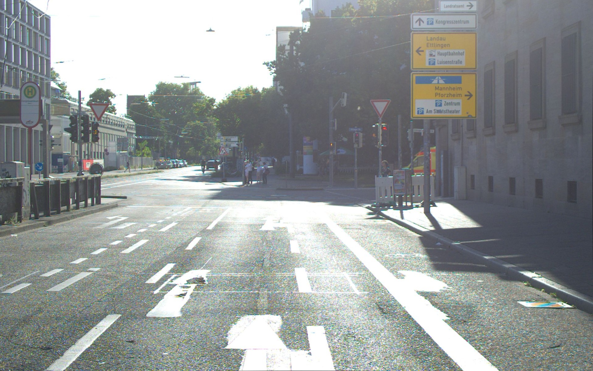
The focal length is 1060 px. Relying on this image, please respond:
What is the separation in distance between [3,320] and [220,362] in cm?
298

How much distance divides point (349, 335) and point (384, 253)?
8571 millimetres

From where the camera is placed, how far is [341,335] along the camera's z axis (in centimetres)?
942

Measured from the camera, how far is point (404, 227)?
2583cm

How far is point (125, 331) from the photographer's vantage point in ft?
31.4

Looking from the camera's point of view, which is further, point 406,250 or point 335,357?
point 406,250

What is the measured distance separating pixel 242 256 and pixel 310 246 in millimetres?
2113

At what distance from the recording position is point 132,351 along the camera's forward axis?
8567mm

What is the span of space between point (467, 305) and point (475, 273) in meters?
3.54

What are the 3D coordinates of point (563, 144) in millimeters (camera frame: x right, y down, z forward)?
(7091, -981, 27870)

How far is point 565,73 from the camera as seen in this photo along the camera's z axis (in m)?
27.8

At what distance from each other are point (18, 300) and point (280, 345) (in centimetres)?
403

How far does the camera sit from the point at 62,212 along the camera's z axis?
95.1ft

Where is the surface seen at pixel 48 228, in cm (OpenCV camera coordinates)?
(-554, 104, 2380)

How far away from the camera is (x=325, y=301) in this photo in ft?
38.7

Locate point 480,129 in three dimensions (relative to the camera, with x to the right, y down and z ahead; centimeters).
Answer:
(687, -194, 3911)

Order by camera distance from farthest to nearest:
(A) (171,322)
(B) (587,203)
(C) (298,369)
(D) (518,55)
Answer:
1. (D) (518,55)
2. (B) (587,203)
3. (A) (171,322)
4. (C) (298,369)

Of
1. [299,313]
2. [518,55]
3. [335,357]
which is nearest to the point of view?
[335,357]

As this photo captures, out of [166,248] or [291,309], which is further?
[166,248]

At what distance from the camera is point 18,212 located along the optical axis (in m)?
25.4

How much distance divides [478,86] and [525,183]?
3322mm

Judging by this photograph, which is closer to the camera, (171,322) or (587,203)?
(171,322)

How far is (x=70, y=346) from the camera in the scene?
8.81 meters
